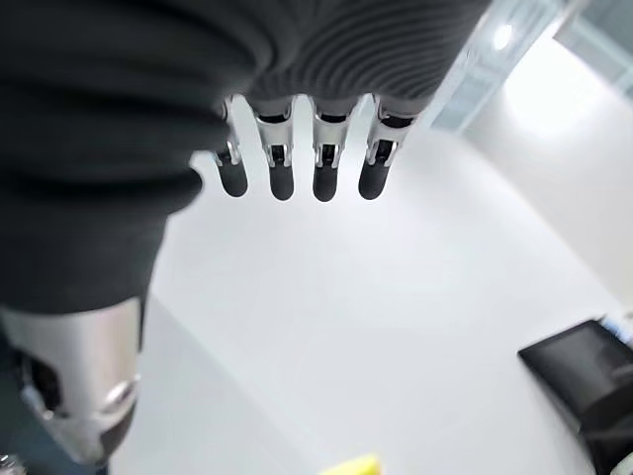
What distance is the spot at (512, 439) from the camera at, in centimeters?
roughly 82.4 cm
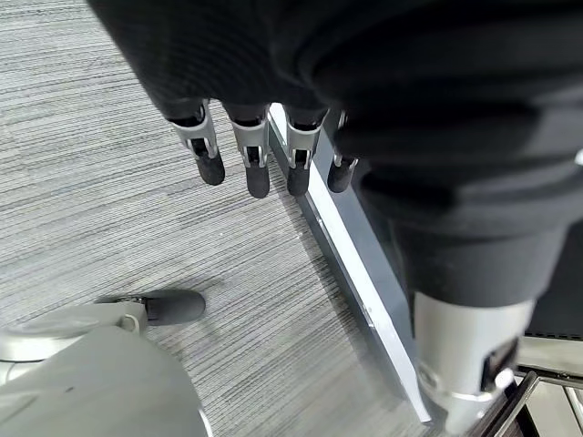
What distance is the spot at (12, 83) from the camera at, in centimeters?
roughly 46.0 cm
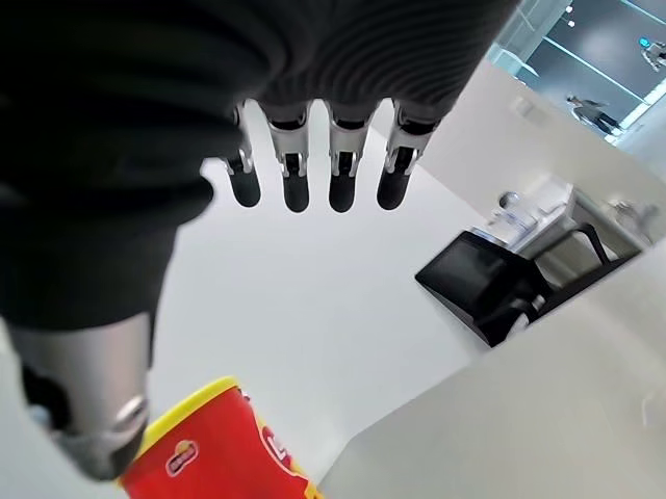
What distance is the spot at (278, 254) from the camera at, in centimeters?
roughly 89.3 cm
